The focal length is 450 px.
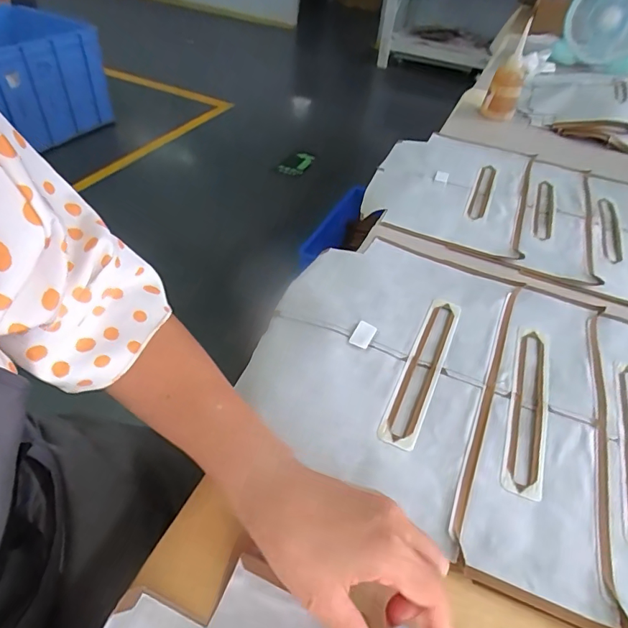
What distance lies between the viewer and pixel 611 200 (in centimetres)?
71.3

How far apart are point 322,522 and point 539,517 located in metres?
0.195

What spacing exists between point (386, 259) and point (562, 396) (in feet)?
0.797

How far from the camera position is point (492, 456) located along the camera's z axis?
378 mm

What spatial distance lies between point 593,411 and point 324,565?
0.989 ft

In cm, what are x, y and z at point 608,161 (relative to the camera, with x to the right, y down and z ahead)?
(56.0, -29.1, 86.4)

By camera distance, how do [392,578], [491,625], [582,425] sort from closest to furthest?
1. [392,578]
2. [491,625]
3. [582,425]

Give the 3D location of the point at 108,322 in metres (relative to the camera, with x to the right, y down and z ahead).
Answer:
(-0.146, 0.006, 0.323)

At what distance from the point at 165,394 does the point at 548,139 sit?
2.992ft

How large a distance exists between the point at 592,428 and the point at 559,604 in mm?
157

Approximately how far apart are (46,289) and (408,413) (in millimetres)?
294

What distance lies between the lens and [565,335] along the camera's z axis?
19.47 inches

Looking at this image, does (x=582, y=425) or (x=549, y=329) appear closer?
(x=582, y=425)

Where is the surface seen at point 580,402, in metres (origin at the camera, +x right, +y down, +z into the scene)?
(0.247, 0.082, 0.420)

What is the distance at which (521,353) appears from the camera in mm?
470

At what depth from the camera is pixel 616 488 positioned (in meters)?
0.368

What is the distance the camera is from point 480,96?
98.2 centimetres

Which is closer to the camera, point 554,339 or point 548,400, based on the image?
point 548,400

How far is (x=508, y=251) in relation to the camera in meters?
0.583

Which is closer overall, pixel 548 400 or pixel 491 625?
pixel 491 625

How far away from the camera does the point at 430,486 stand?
35.4 cm

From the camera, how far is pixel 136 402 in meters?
0.320

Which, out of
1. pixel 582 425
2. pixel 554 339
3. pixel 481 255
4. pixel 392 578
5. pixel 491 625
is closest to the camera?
pixel 392 578
